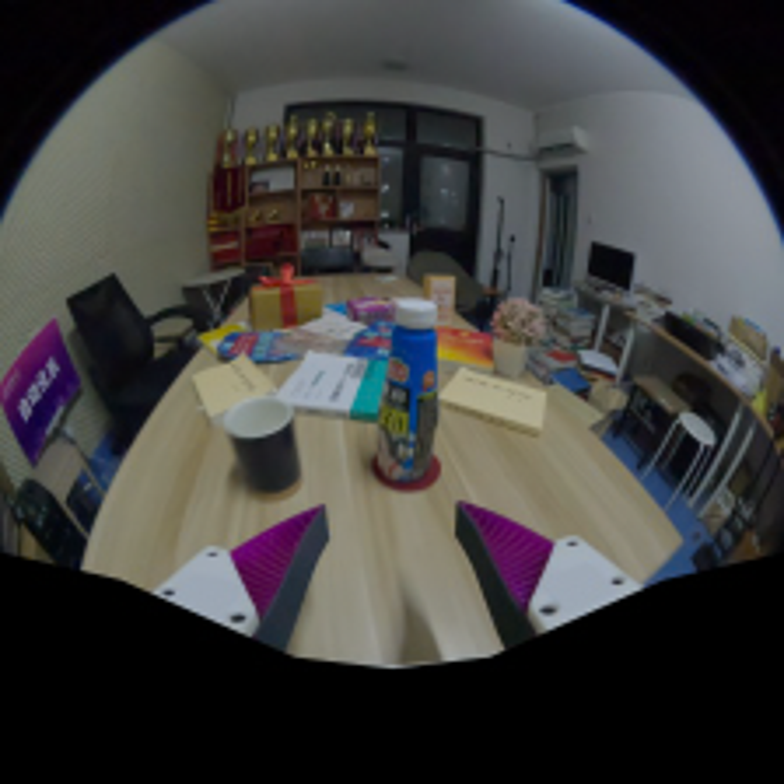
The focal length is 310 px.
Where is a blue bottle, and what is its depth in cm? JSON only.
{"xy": [411, 400], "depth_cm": 32.4}
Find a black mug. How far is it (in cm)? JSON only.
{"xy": [264, 435], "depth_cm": 28.7}
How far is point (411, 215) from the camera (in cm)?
308.4
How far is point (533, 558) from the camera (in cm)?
9.0
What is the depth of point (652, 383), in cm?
143.4
